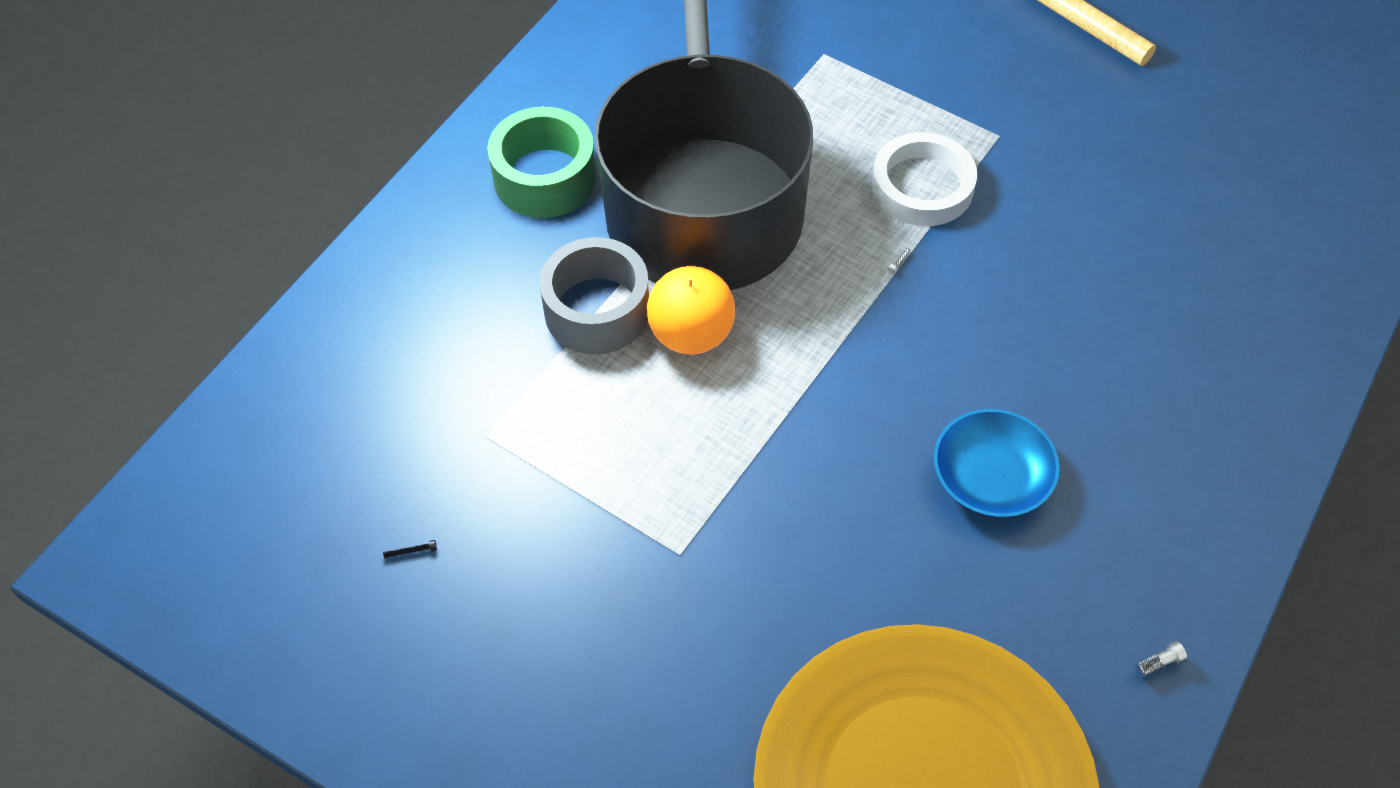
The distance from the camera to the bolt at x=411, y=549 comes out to 126 cm.
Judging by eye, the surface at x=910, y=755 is 116 cm from the camera.
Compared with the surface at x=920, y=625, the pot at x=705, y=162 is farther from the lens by 29 cm.
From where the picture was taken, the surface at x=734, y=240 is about 135 cm away.
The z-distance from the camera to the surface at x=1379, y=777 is 178 cm.
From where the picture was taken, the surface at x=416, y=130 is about 235 cm away.
